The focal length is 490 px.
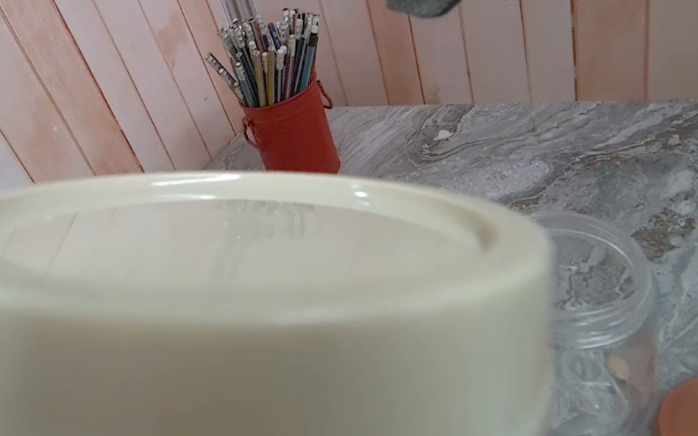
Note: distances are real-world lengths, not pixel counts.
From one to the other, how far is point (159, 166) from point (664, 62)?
598 mm

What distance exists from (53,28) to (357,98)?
1.448ft

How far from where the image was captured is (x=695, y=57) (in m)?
0.589

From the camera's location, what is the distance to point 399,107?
0.678m

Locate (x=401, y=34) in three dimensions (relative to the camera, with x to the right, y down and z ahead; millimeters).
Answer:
(64, -234, 684)

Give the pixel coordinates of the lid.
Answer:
(221, 326)

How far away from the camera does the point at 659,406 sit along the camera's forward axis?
12.68 inches

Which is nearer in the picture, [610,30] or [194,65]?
[610,30]

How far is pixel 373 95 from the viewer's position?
755 millimetres

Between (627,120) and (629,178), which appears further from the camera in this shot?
(627,120)

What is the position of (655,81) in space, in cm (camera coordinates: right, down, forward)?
(31.8, -14.3, 61.4)

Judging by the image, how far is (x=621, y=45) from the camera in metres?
0.603

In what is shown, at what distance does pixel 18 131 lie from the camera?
48.5 centimetres

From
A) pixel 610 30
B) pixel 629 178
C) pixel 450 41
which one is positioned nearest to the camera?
pixel 629 178

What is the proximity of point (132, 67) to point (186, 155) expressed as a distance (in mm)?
146

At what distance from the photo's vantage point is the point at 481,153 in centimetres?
55.7

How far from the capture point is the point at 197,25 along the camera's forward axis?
687mm

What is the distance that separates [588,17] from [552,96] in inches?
3.71
